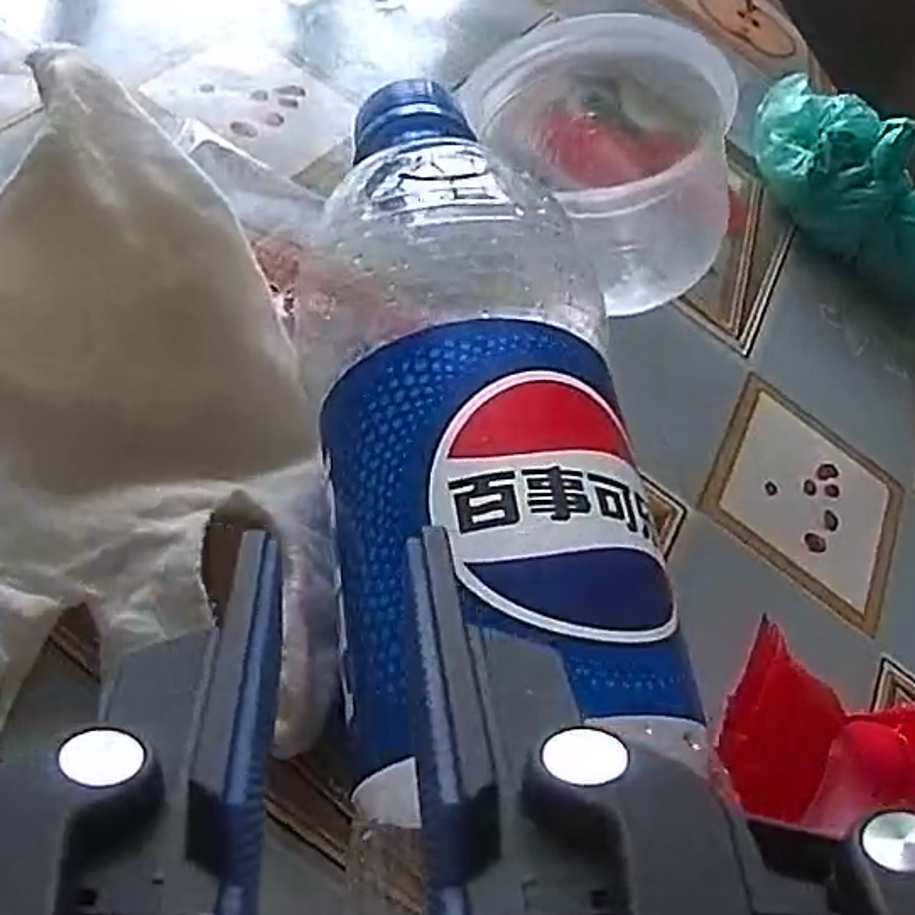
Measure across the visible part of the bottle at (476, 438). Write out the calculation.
True size ≈ 5.4 cm
Opposite edges: (329, 470), (616, 408)
Size in pixels = √((616 - 329)² + (470 - 408)²) = 294 px
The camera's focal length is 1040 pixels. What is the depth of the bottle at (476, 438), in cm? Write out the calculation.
Depth = focal length × true size / size in pixels = 1040 × 5.4 / 294 = 19.1 cm
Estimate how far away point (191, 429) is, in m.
0.216
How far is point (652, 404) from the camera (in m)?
0.291
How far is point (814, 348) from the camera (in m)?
0.340
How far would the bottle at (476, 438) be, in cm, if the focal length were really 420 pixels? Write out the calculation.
Depth = focal length × true size / size in pixels = 420 × 5.4 / 294 = 7.7 cm
